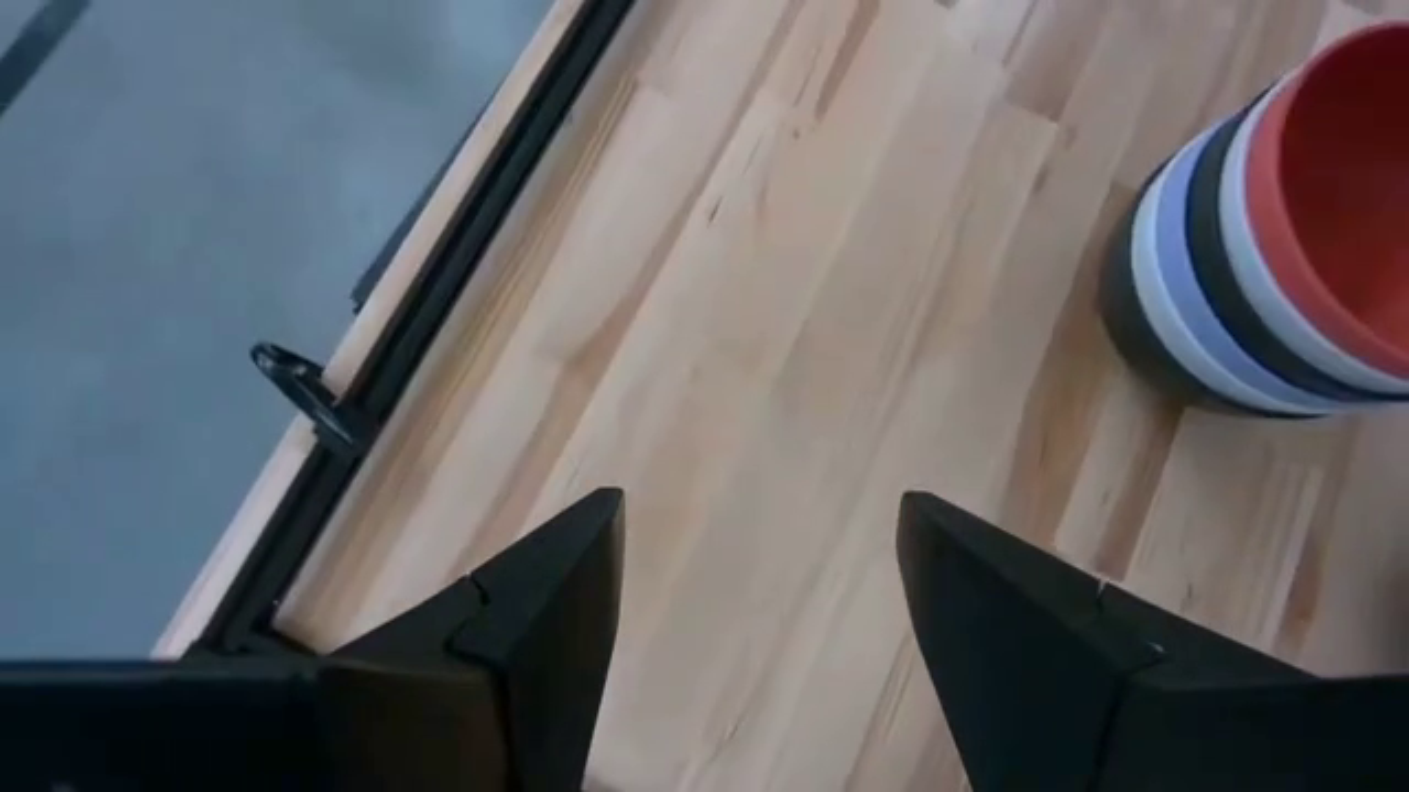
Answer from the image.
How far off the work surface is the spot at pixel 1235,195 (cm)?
Its height is 14.2 centimetres.
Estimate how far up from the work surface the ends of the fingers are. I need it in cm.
I'd estimate 29.0 centimetres.
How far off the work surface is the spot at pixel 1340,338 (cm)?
It's 15.0 centimetres up.
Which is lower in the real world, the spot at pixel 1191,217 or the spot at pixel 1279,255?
It's the spot at pixel 1191,217.
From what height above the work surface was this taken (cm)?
The camera is at 40.1 centimetres.
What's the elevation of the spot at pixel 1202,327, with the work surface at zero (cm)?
It's 10.3 centimetres up.
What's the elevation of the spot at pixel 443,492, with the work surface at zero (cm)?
It's 0.0 centimetres up.
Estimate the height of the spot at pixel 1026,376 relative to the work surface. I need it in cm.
Its height is 0.0 centimetres.
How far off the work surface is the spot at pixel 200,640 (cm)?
It's 1.9 centimetres up.
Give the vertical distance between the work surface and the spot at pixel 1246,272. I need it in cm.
It's 13.6 centimetres up.
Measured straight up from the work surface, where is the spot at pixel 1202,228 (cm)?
Its height is 12.2 centimetres.
